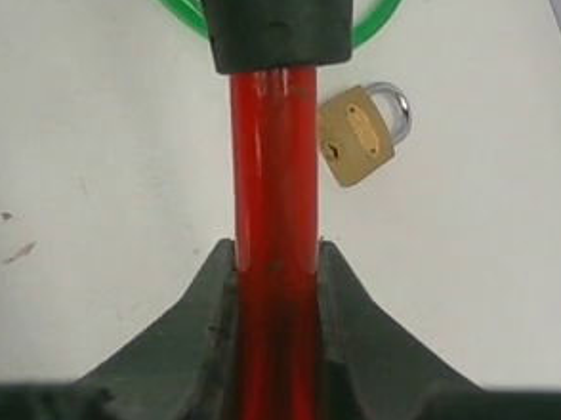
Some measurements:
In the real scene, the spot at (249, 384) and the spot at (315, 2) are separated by 5.9 cm, point to point.
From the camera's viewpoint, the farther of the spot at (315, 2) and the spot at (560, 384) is the spot at (560, 384).
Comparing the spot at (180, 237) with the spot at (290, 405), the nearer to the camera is the spot at (290, 405).
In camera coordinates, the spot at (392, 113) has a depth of 45.2 cm.
